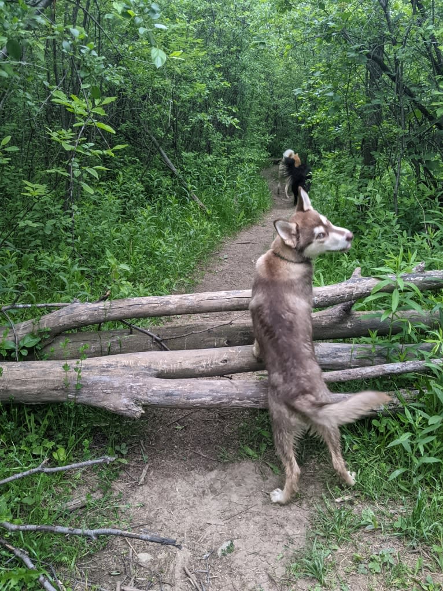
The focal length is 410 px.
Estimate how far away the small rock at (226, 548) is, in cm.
265.6
